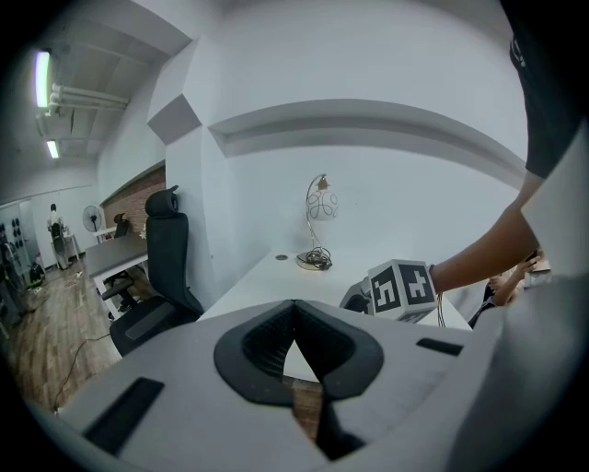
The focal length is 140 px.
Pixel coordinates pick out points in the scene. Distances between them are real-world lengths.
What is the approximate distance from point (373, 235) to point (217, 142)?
40.45 inches

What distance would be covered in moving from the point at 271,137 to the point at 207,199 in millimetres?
491

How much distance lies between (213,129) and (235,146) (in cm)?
16.4

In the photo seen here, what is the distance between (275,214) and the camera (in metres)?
0.78

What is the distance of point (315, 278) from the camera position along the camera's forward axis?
1.826 ft

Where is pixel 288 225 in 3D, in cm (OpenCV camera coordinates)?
(-3.1, -5.2, 77.3)

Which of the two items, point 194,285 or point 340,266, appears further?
point 194,285

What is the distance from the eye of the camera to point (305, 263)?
0.64 m

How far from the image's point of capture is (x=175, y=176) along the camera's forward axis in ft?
2.25

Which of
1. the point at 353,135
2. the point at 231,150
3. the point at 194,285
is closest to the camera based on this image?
the point at 353,135

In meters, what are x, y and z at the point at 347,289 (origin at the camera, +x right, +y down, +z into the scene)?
(0.200, 0.207, 0.480)

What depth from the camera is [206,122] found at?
0.56 metres

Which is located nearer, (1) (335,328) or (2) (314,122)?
(1) (335,328)

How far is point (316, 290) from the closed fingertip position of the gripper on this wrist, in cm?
41.0

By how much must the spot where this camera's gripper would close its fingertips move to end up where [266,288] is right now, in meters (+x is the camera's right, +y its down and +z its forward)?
(-0.112, 0.148, 0.388)

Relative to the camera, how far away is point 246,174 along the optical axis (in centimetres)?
75.9

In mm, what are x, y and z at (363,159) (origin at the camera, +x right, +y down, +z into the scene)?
(338, -362, 582)

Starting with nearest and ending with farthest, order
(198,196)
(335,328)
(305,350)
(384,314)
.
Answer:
(335,328) < (305,350) < (384,314) < (198,196)

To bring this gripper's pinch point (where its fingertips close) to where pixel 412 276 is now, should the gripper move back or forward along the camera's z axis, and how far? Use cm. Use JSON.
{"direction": "forward", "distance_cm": 3.0}

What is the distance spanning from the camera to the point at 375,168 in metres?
0.58

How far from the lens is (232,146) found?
0.73m

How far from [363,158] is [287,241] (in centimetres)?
59.5

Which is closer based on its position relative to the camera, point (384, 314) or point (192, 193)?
point (384, 314)

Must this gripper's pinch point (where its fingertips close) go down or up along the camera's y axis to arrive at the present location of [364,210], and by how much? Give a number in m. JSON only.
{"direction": "up", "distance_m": 0.174}

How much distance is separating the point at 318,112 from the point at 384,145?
350mm

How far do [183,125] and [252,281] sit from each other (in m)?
0.93

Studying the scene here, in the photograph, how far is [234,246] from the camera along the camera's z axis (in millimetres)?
919
